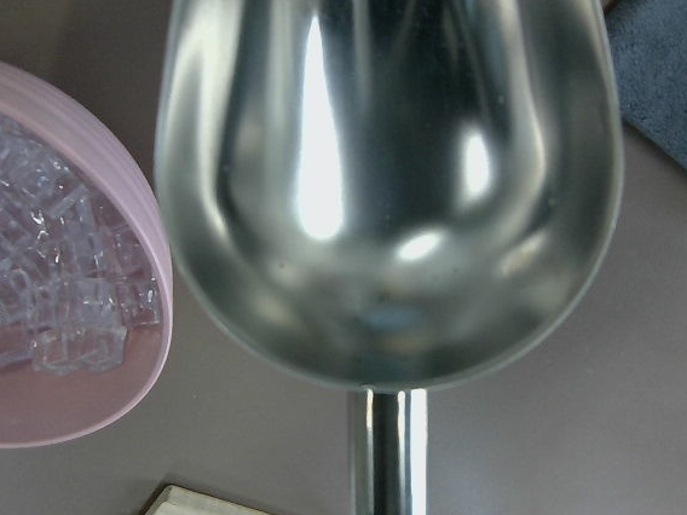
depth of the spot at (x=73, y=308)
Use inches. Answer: 11.4 inches
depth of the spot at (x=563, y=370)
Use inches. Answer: 15.9 inches
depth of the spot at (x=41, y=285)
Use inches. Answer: 11.3 inches
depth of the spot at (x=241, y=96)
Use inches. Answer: 5.8 inches
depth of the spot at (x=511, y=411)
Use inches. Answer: 16.8 inches
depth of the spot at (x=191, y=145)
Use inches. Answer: 5.5 inches
